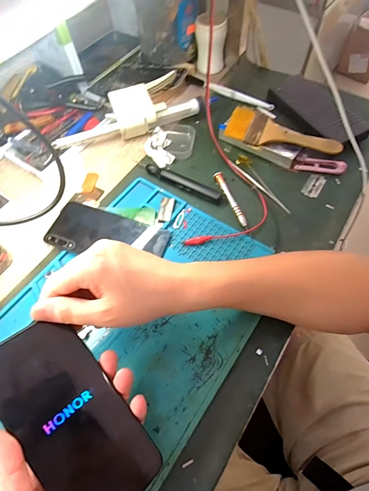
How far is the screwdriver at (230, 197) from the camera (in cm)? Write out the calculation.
Opposite edges: (216, 172), (245, 228)
Actual size parallel to the image plane ≈ 8.7 cm
Apparent size = √((245 - 216)² + (228 - 172)²) = 63 px
Focal length ≈ 290 px
Distance = focal length × actual size / apparent size = 290 × 8.7 / 63 = 40.0 cm
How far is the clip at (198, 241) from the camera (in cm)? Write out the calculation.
Opposite edges: (182, 243), (212, 237)
Actual size parallel to the image plane ≈ 3.9 cm
Apparent size = √((212 - 182)² + (243 - 237)²) = 31 px
Distance = focal length × actual size / apparent size = 290 × 3.9 / 31 = 36.5 cm
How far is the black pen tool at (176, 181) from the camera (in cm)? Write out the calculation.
Opposite edges: (141, 165), (222, 200)
Actual size parallel to the image plane ≈ 12.8 cm
Apparent size = √((222 - 141)² + (200 - 165)²) = 88 px
Distance = focal length × actual size / apparent size = 290 × 12.8 / 88 = 42.2 cm
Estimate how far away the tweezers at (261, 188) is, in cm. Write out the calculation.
Opposite edges: (232, 165), (290, 213)
Actual size parallel to the image plane ≈ 10.8 cm
Apparent size = √((290 - 232)² + (213 - 165)²) = 75 px
Distance = focal length × actual size / apparent size = 290 × 10.8 / 75 = 41.8 cm
